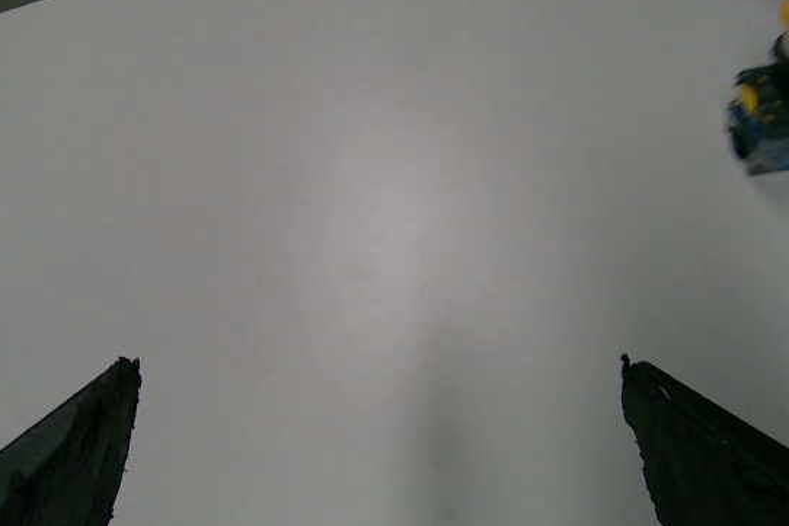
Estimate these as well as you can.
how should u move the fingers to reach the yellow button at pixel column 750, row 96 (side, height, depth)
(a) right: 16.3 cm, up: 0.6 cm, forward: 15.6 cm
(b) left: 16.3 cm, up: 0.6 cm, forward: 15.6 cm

a

